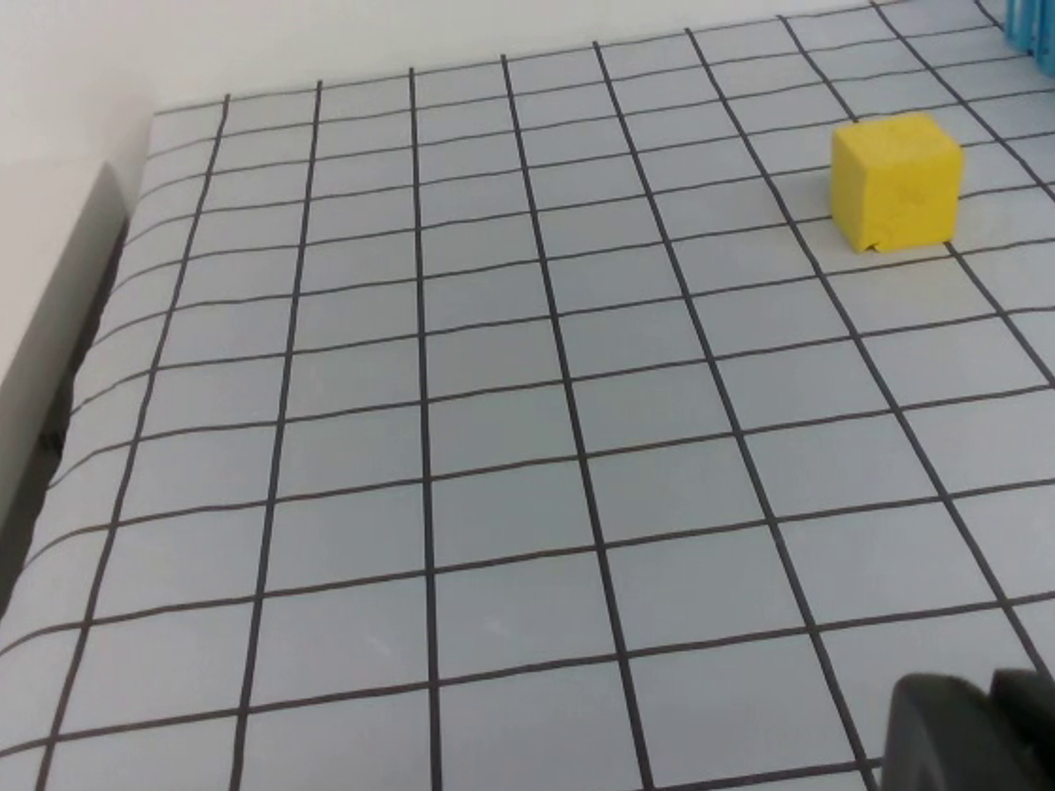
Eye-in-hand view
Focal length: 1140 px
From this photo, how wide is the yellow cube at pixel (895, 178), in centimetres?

5 cm.

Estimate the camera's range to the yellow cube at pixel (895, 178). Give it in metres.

0.40 m.

